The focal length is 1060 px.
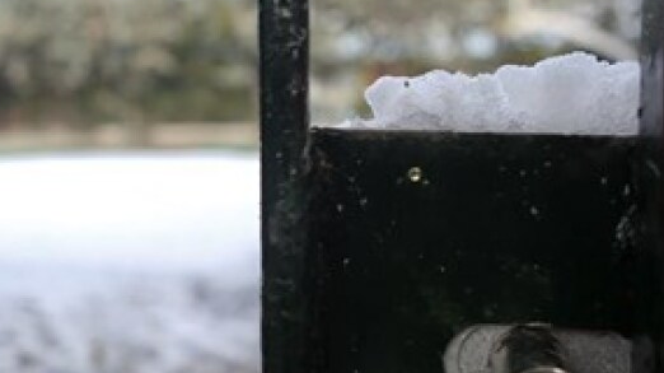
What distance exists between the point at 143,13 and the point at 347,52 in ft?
37.0

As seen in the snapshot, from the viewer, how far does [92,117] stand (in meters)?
35.9

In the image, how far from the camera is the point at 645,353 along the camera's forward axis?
66 centimetres

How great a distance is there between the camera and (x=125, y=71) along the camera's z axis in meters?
34.5

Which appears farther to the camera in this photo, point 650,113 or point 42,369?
point 42,369

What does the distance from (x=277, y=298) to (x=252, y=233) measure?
13.0 m

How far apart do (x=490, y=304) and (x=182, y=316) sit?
743 cm

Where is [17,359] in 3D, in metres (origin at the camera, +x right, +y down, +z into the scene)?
(-1.93, 1.06, 6.32)

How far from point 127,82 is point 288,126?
34796 mm

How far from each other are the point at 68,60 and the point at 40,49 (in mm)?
1215

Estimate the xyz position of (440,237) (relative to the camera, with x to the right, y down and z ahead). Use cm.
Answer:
(7, 3, 68)

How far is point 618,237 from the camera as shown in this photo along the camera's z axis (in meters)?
0.67

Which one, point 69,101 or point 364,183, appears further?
point 69,101

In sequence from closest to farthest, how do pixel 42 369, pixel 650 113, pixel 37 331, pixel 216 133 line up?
pixel 650 113
pixel 42 369
pixel 37 331
pixel 216 133

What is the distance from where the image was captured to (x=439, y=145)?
0.68 metres

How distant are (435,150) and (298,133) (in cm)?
9

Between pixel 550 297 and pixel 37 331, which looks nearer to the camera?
pixel 550 297

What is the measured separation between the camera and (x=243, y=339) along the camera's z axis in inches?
283

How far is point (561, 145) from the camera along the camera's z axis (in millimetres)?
676

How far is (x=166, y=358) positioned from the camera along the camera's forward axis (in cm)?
652

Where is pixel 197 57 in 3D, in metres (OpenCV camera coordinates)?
(-4.37, -4.19, 34.18)

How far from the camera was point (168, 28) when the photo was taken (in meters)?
34.0

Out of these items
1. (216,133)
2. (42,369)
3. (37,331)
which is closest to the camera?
(42,369)
